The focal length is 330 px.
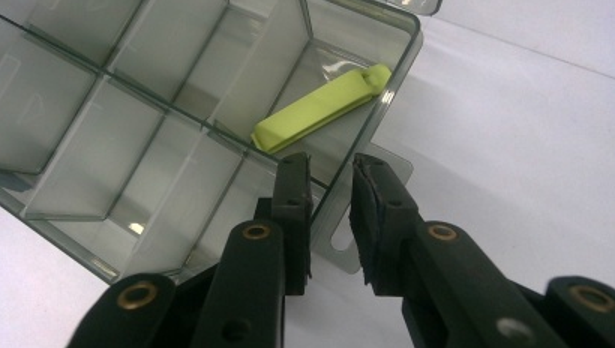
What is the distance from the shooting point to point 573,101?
135 millimetres

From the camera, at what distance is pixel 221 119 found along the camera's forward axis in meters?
0.118

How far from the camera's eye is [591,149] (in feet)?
0.430

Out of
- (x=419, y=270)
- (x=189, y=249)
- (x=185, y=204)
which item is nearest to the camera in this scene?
(x=419, y=270)

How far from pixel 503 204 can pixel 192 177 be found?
0.404 ft

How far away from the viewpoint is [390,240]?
0.237ft

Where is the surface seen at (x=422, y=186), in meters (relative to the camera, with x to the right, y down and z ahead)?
(0.049, 0.005, 0.139)

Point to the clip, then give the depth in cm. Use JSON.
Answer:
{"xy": [321, 108], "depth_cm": 13.7}

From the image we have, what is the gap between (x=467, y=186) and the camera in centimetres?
13.6

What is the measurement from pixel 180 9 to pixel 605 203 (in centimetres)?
19.0

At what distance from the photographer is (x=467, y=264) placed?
0.060 meters

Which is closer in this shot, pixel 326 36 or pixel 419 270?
pixel 419 270

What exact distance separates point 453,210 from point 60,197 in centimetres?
16.1

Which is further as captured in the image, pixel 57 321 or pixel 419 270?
pixel 57 321

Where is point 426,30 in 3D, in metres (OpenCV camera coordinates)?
(0.055, -0.066, 0.149)

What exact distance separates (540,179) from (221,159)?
0.426ft

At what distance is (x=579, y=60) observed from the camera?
0.137 meters

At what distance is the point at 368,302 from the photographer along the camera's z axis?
135 mm
